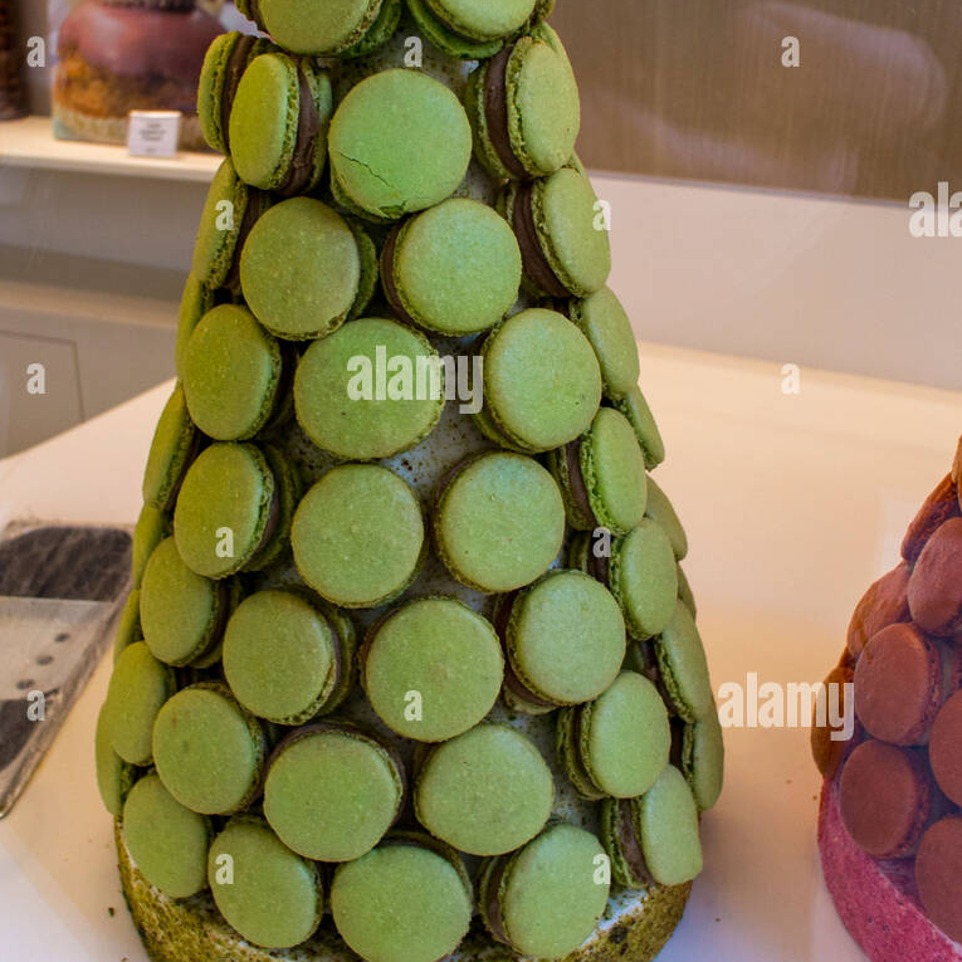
Is the width of the green macaron located at (523, 107) above 2 centimeters?
yes

Guess how far the green macaron located at (523, 107) is from the lens. Give it in cm.
57.7

